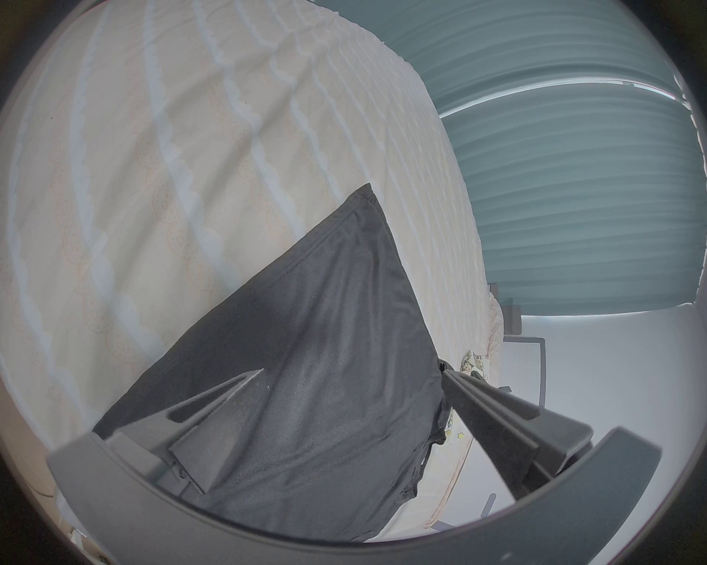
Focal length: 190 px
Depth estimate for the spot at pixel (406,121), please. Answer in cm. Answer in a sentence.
It's roughly 39.6 cm from the lens.

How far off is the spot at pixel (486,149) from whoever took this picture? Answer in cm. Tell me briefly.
Somewhere near 93.8 cm.

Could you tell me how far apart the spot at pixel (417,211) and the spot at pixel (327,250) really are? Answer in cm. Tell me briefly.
Estimated: 26.0 cm.

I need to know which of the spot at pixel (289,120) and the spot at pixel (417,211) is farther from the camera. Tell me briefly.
the spot at pixel (417,211)

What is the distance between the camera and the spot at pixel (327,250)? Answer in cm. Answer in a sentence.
It's roughly 19.6 cm from the lens.

